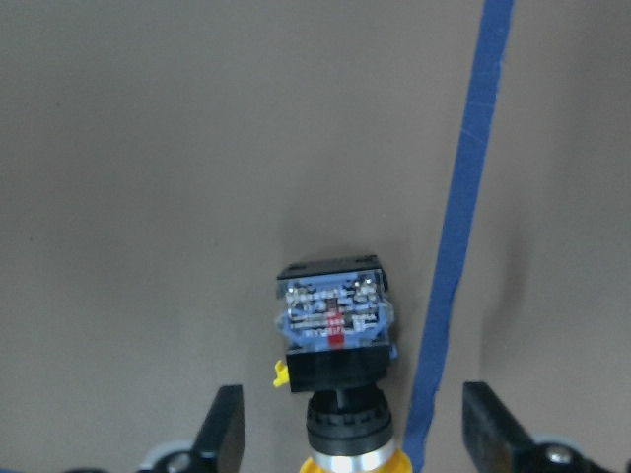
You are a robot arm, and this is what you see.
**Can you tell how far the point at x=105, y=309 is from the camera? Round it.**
7 inches

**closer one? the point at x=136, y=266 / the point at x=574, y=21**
The point at x=574, y=21

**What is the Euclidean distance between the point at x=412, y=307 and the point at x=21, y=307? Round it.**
6 inches

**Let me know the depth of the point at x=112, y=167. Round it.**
7 inches

